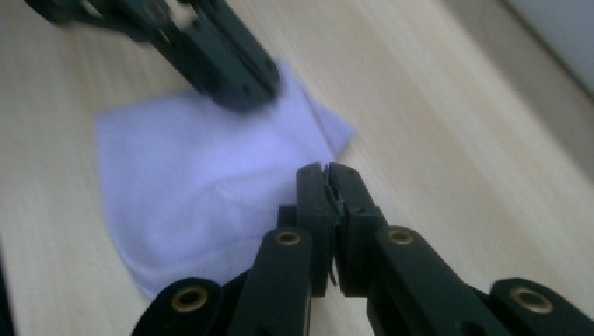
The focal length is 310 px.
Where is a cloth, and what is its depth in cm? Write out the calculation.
Location: (199, 161)
Edges: (106, 213), (344, 148)
Apparent size = √((344 − 106)² + (213 − 148)²) = 247 px
Actual size ≈ 10.4 cm
Distance from the camera = focal length × actual size ÷ apparent size = 310 × 10.4 ÷ 247 = 13.1 cm
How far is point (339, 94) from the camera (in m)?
0.147
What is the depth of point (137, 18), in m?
0.092
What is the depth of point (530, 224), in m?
0.129
